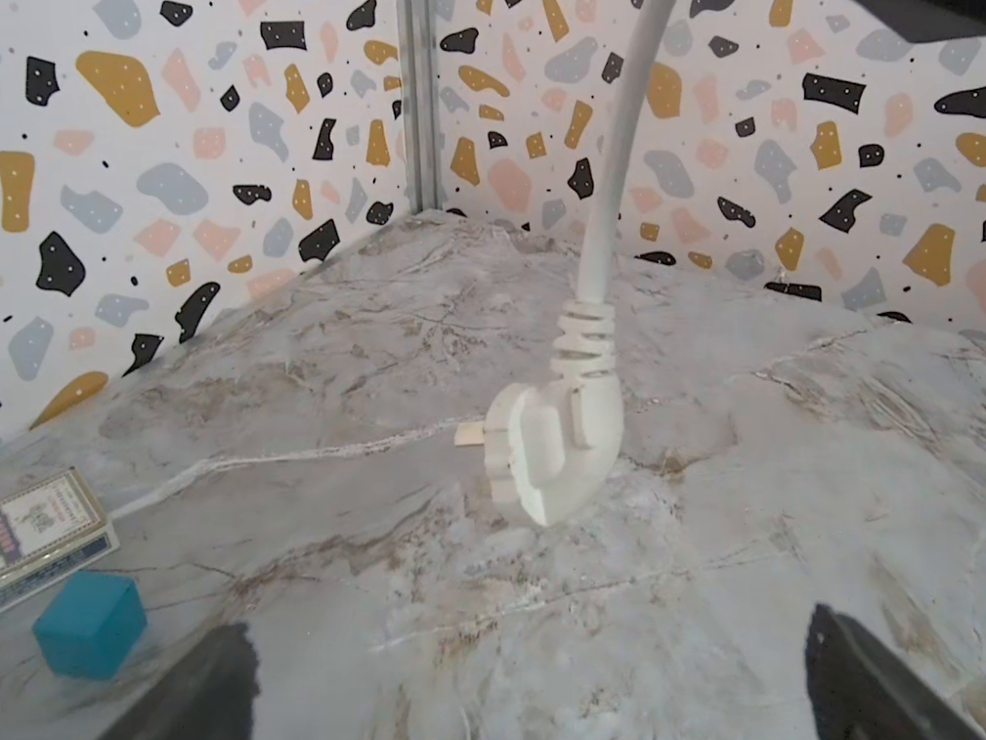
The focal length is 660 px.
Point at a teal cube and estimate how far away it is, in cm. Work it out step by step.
Location: (92, 621)
Opposite edges: (54, 598), (129, 650)
Apparent size = sqrt((129 - 54)**2 + (650 - 598)**2) = 91 px
Real size ~ 4.0 cm
Distance = focal length * real size / apparent size = 660 * 4.0 / 91 = 29.0 cm
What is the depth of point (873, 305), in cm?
64.9
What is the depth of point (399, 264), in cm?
65.2
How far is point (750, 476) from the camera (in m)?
0.42
